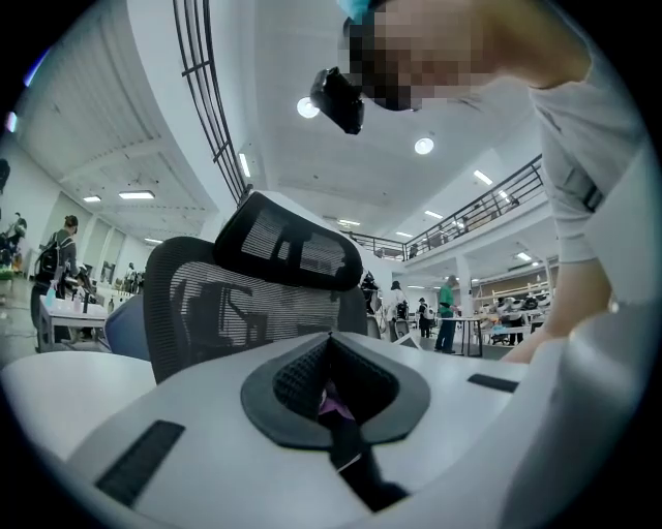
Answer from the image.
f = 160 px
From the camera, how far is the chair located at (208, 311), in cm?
~18.9 centimeters

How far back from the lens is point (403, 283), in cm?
~591.4 centimeters

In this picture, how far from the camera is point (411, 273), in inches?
~202.0 inches

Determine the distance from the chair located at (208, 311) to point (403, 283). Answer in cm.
~663.3 centimeters

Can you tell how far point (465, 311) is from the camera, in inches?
~110.0 inches

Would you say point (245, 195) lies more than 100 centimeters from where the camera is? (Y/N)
Y

